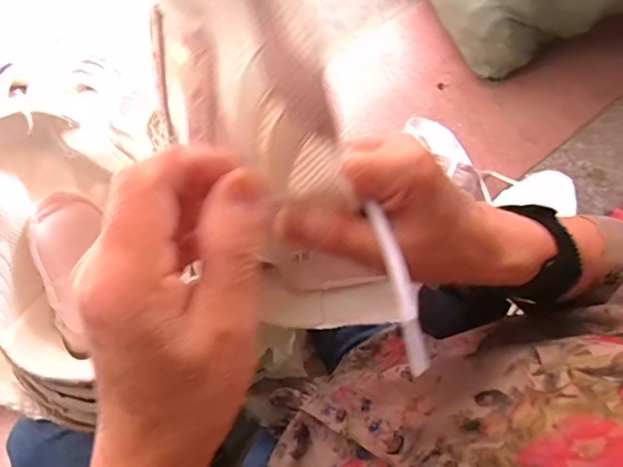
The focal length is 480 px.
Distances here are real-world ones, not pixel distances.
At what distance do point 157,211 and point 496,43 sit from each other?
124.7cm

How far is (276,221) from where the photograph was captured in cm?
22.7

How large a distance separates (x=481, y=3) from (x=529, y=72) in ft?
0.990

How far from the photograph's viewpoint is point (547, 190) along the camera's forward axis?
1.087 metres

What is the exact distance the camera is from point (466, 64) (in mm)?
1236

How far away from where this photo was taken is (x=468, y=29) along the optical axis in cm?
119.3

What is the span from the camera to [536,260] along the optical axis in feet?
0.866

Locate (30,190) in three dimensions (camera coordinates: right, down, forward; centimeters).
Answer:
(-22.1, -3.3, 35.8)

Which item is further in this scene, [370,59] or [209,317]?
[370,59]

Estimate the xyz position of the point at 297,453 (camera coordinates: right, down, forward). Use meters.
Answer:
(-0.015, 0.206, 0.445)

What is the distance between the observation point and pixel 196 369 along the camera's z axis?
0.493 ft

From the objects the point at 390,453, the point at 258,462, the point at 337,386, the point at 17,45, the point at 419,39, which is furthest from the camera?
the point at 419,39

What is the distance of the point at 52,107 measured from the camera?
1.044 m

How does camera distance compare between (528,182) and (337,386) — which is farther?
(528,182)

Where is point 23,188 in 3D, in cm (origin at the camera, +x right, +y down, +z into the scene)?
(-22.4, -3.5, 35.3)

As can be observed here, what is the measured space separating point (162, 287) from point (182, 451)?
0.182ft

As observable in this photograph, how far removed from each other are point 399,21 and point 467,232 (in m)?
1.211

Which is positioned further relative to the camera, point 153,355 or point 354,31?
point 354,31

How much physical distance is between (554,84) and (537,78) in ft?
0.159

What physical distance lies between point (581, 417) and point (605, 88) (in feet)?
4.502

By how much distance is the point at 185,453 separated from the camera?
152mm

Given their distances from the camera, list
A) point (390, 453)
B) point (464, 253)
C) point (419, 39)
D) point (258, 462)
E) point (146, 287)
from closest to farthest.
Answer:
point (146, 287)
point (464, 253)
point (390, 453)
point (258, 462)
point (419, 39)

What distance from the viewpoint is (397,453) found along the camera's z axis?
1.045 feet
